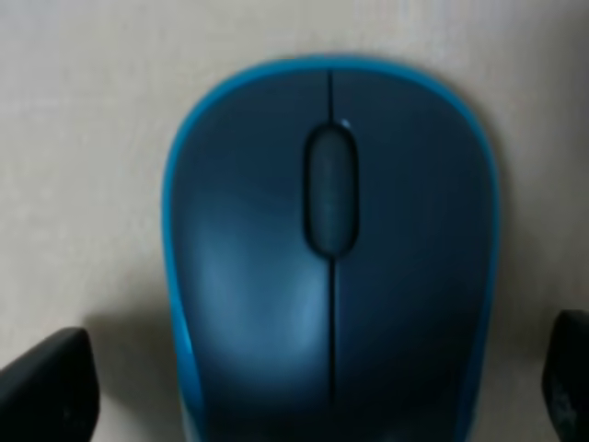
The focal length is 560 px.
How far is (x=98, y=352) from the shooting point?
5.01 inches

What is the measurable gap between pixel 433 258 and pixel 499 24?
44mm

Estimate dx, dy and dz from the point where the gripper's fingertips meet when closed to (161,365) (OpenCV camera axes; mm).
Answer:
(-35, 2, 5)

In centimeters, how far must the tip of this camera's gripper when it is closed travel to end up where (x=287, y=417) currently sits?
2.7

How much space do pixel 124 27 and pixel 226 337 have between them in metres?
0.059

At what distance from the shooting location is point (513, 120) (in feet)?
0.356

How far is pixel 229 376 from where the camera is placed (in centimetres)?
9.7

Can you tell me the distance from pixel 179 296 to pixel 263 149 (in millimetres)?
30

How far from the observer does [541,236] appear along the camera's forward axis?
0.117m

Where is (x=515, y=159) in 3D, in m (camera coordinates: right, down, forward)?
(0.043, -0.013, 0.111)

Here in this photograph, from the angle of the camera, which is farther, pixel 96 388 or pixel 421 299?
pixel 96 388

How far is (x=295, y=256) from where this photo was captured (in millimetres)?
95

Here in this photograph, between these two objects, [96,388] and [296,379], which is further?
[96,388]

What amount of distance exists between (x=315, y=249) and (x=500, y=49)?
0.051m

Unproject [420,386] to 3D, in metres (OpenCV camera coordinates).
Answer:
(0.021, 0.028, 0.098)

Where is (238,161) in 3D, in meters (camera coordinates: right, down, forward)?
(-0.011, -0.011, 0.097)

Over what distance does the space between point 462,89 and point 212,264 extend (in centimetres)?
5.7

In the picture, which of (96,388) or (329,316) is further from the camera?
(96,388)

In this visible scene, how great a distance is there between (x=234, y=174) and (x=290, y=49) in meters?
0.027

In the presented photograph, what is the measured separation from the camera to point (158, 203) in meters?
0.114

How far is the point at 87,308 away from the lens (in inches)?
4.85

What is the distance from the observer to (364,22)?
0.335 feet

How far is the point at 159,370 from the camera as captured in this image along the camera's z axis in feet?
0.423

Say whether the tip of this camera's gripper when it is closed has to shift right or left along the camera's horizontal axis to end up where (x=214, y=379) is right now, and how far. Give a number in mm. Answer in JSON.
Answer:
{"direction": "left", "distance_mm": 18}
